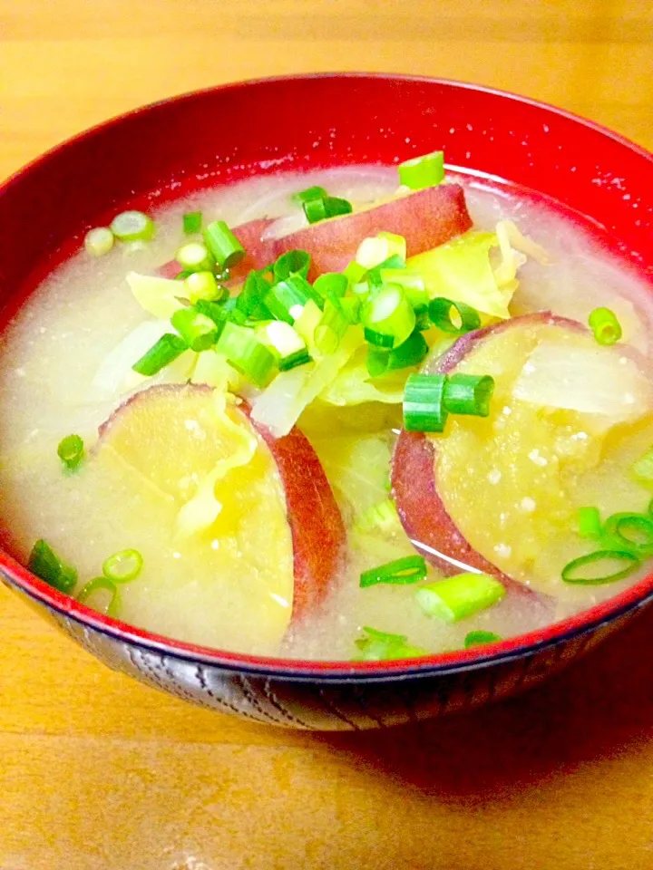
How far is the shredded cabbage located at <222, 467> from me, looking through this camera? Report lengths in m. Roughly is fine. Maybe 0.19 m.
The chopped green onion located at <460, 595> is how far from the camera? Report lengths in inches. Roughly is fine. Around 8 in.
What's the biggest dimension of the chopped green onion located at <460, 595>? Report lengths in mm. Roughly 14 mm at its longest.
